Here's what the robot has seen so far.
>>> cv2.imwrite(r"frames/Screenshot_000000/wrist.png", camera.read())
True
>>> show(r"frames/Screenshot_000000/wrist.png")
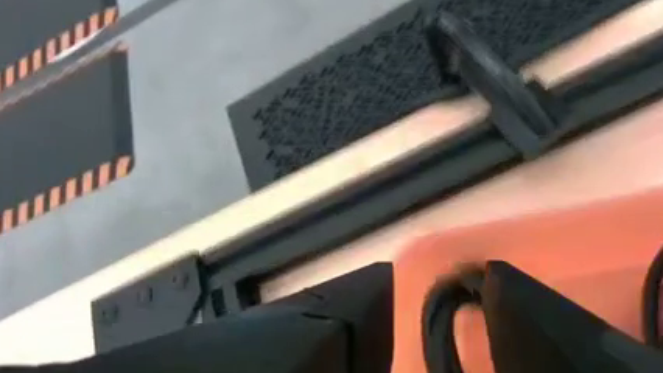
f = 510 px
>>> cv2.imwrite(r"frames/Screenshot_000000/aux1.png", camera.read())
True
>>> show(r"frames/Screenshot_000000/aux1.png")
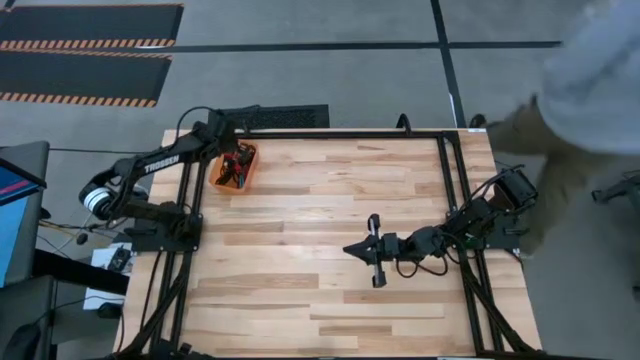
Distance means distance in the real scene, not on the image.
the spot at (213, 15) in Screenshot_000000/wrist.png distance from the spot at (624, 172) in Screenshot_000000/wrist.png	66.1 in.
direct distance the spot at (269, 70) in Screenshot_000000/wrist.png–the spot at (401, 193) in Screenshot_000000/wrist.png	53.3 in.
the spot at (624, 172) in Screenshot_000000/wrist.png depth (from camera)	7.5 in.
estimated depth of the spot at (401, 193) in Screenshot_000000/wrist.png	8.6 in.
